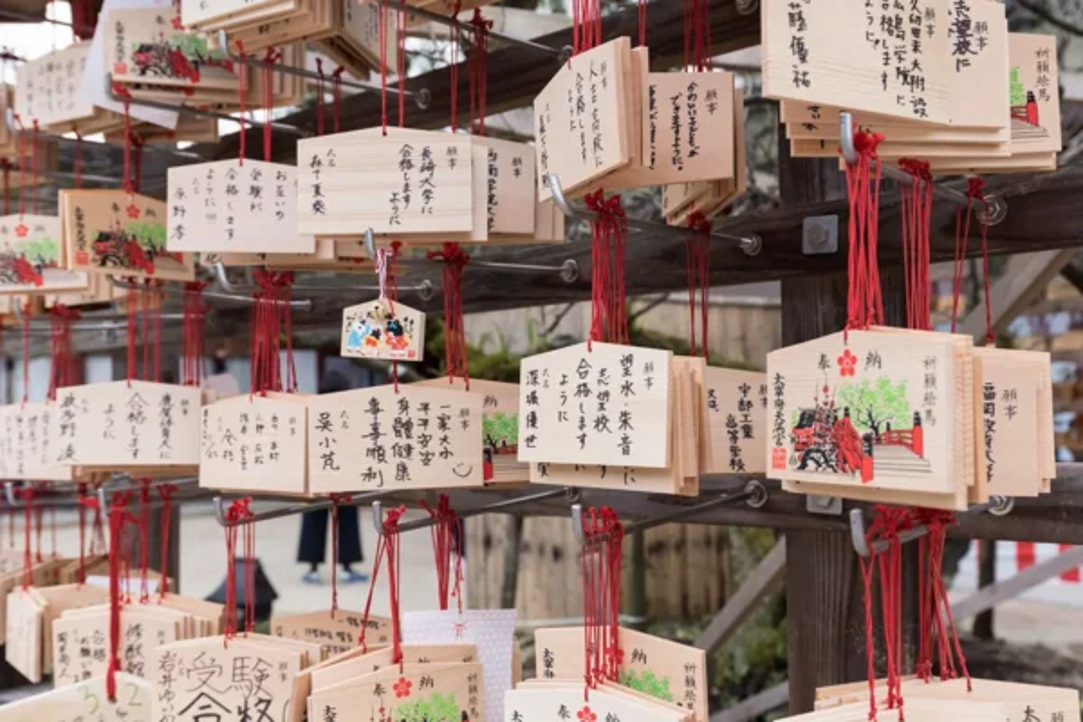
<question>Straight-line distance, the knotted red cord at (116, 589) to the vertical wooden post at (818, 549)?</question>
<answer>Close to 65 cm.</answer>
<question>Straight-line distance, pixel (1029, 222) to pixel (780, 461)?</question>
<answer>Close to 33 cm.</answer>
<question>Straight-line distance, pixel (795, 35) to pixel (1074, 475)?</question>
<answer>Close to 45 cm.</answer>
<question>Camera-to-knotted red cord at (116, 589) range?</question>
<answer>The camera is 170 cm from the knotted red cord at (116, 589).</answer>
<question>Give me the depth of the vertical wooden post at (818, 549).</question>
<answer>That's 153 cm.</answer>
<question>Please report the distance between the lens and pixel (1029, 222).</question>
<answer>It's about 136 cm away.</answer>
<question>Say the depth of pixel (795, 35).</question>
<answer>Looks like 113 cm.</answer>
